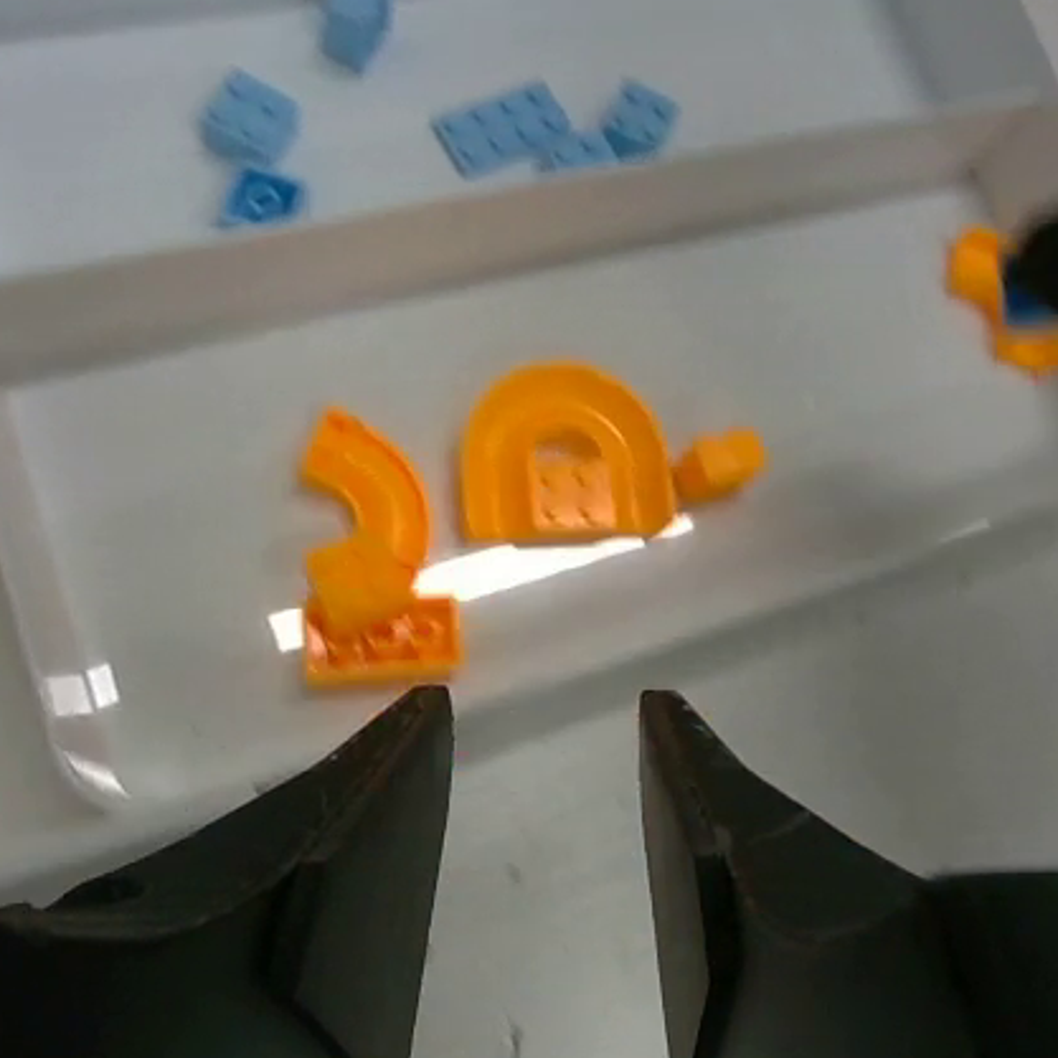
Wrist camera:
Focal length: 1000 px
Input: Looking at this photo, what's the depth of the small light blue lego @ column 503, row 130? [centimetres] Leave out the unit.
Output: 24.2
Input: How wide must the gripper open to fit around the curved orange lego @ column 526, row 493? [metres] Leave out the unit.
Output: 0.046
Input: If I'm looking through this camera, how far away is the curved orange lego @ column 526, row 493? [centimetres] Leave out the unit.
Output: 22.0
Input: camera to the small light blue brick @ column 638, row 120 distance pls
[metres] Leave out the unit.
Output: 0.247
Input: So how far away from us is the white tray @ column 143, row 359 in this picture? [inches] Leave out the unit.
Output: 8.3
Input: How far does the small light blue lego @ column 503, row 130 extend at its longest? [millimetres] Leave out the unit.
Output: 32
